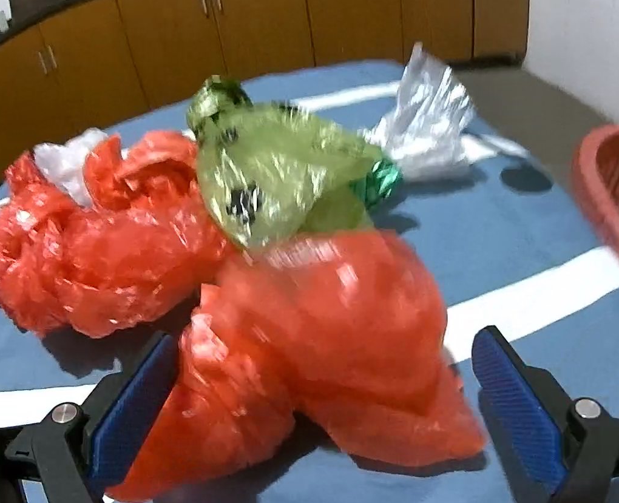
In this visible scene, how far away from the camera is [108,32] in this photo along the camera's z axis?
1.156 metres

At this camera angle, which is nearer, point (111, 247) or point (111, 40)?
point (111, 247)

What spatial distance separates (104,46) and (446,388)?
5.398ft

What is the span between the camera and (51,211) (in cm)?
15.0

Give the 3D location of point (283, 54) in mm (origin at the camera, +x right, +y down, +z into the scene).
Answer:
(-115, -815, 1403)

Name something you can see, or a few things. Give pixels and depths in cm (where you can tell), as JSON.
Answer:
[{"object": "green bag", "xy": [273, 174], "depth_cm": 14.1}, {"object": "clear bag", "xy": [425, 125]}]

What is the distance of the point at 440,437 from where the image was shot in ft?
0.330

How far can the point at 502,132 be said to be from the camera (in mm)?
1165

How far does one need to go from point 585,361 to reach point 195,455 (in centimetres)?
15.3

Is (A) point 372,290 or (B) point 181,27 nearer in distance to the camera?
(A) point 372,290

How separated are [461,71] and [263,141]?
184.3cm

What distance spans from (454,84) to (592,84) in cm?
164.2

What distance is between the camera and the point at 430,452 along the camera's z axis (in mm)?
102

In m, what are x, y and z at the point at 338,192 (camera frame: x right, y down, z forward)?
(0.011, -0.023, 0.145)

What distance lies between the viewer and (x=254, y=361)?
10.4 cm

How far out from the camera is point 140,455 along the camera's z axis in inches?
3.68

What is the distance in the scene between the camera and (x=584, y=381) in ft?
0.382

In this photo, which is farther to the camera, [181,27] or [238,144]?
[181,27]
